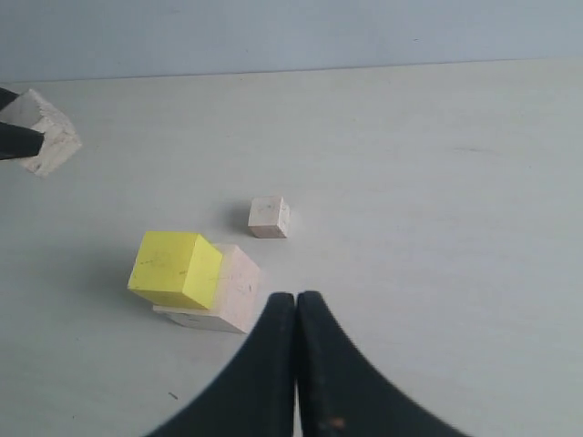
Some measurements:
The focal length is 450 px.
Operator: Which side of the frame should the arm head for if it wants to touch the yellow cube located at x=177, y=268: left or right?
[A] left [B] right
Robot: A
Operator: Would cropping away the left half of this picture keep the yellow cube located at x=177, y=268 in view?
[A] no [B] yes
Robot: A
